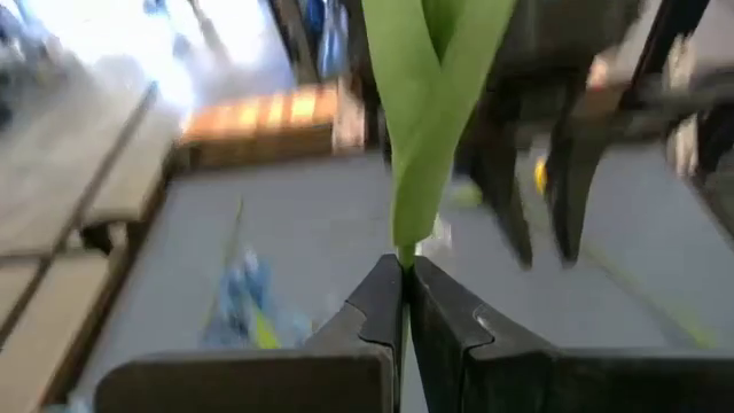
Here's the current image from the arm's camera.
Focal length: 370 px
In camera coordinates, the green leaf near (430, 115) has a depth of 82 mm.
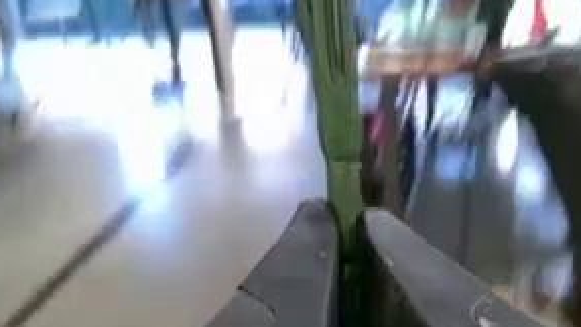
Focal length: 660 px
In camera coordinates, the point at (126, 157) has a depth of 3440 mm.
